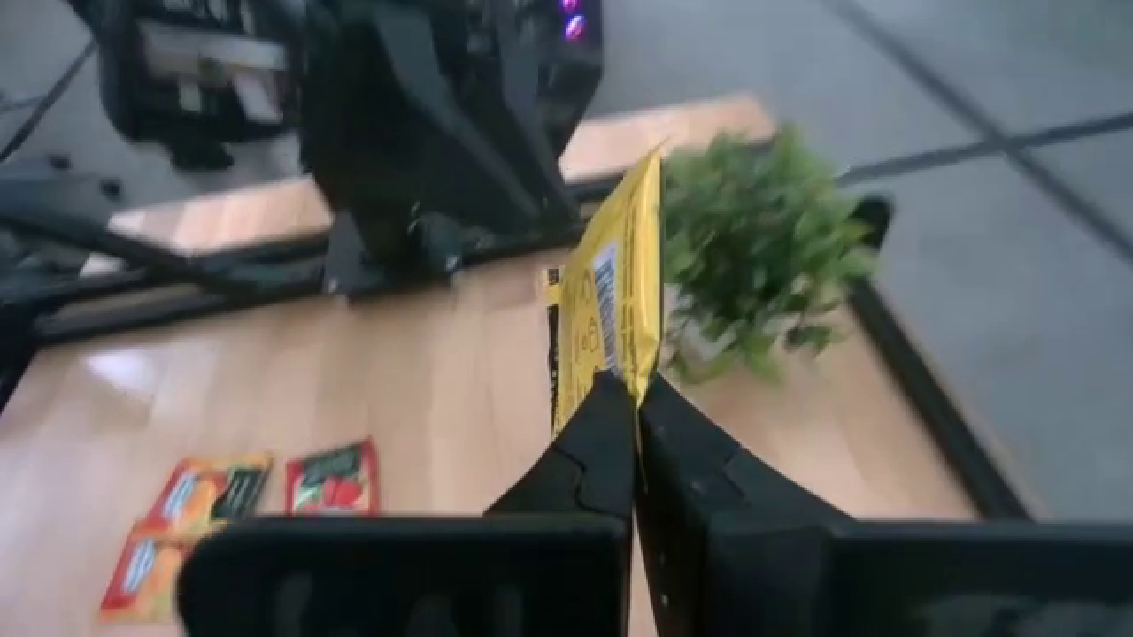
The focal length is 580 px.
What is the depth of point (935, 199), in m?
1.733
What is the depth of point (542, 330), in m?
0.477
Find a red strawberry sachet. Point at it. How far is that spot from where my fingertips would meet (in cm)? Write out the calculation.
Where the fingertips would meet: at (621, 413), depth ≈ 10.9 cm
Red strawberry sachet: at (331, 476), depth ≈ 40.6 cm
Ahead = object depth − fingertip depth = 40.6 − 10.9 = 29.7 cm
Right of the fingertips ≈ -17.6 cm
Down from the fingertips ≈ 9.6 cm
Total distance = √(ahead² + right² + down²) = √(29.7² + (-17.6)² + 9.6²) = 35.8 cm
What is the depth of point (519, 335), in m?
0.476
